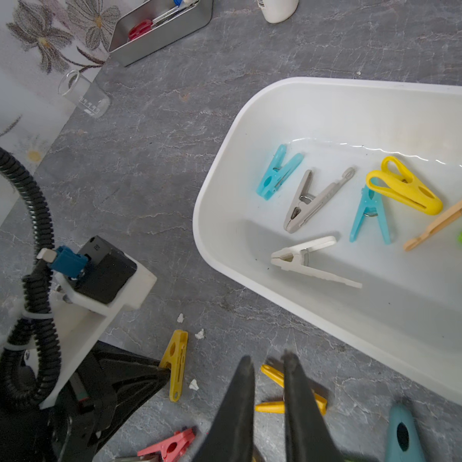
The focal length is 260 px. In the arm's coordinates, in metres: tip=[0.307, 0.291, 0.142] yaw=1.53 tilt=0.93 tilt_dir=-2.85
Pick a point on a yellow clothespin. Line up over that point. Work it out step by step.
Yellow clothespin: at (274, 406)
Spot straight below the gripper: (330, 356)
Offset right in the picture ≈ -0.046 m
Offset up in the picture ≈ -0.034 m
Picture right, in the arm's axes = (cos(yaw), sin(yaw)) = (cos(1.53), sin(1.53)) = (0.041, 0.999)
Picture up, in the arm's axes = (-sin(yaw), cos(yaw)) = (-0.999, 0.041)
Move = offset right · picture right + offset up · picture up = -0.046 · (0.041, 0.999) + (-0.034) · (-0.999, 0.041) = (0.032, -0.047) m
New position = tip + move = (0.307, 0.291) + (0.032, -0.047) = (0.339, 0.244) m
Distance to move = √(0.032² + (-0.047)²) = 0.057 m
Lined up already (within 0.02 m)? 0.057 ≥ 0.02, so no
